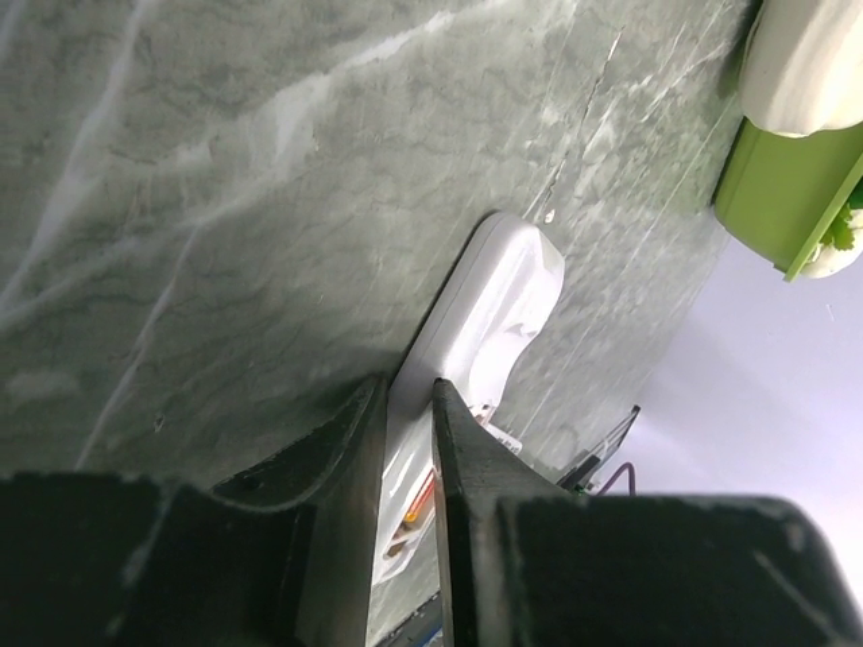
### Current distance from fingertips to the green bowl at pixel (784, 189)? Use centimetres.
34.1 cm

